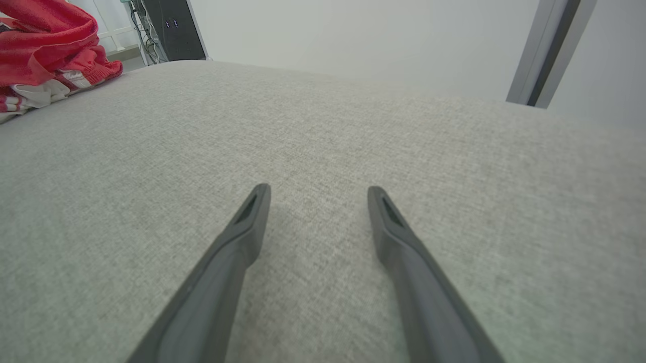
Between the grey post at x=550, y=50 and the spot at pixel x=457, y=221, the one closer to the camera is the spot at pixel x=457, y=221.
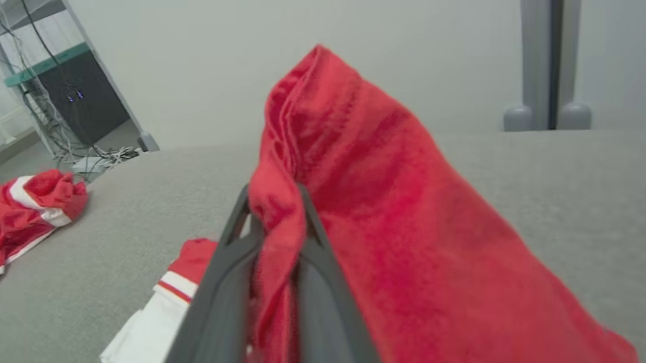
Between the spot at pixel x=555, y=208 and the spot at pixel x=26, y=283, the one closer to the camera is the spot at pixel x=555, y=208.
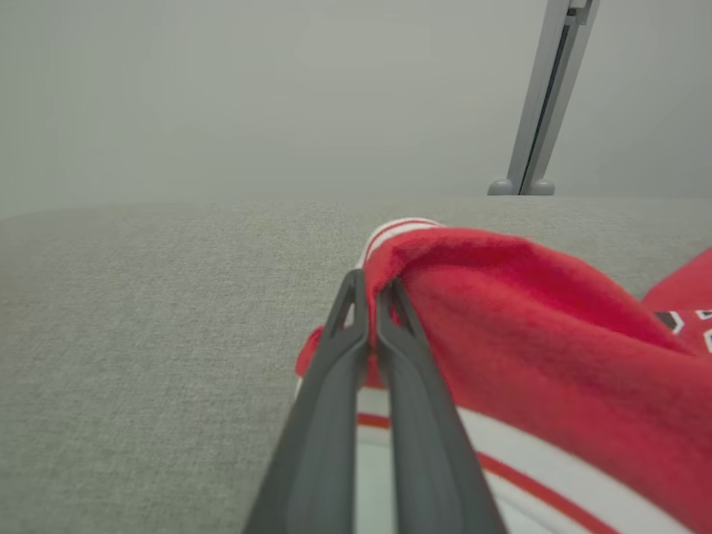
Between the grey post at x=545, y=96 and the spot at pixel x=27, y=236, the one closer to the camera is the spot at pixel x=27, y=236.
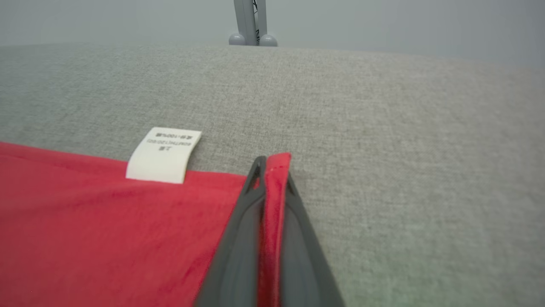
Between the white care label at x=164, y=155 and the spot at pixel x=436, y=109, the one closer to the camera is the white care label at x=164, y=155.
